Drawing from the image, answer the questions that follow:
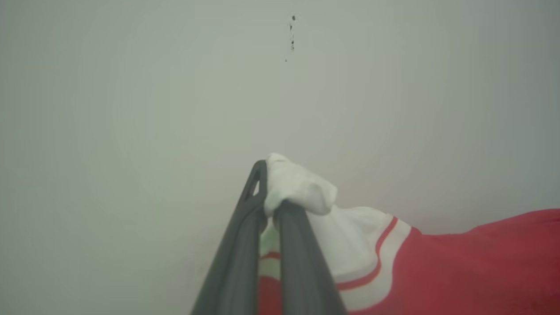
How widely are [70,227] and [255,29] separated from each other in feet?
1.03

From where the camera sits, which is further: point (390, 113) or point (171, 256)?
point (390, 113)

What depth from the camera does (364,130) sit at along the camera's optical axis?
28.3 cm

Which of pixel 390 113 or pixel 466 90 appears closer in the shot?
pixel 390 113

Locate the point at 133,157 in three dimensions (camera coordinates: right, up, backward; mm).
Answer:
(-159, 0, -233)

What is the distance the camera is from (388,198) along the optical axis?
0.28 metres

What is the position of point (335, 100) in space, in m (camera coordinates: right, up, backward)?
(0.071, 0.074, -0.279)

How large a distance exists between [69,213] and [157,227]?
0.09 meters

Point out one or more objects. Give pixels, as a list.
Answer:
- red jersey garment (462, 264)

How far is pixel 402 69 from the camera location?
318 millimetres

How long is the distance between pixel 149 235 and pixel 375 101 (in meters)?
0.32

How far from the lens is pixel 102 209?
22.7 centimetres

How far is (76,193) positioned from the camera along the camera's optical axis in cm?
22.3

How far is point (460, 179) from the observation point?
1.057ft

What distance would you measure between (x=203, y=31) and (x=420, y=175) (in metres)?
0.35

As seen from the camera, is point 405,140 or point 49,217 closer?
point 49,217

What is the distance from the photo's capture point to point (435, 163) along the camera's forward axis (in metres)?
0.31

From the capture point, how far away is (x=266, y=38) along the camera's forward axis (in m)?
0.27
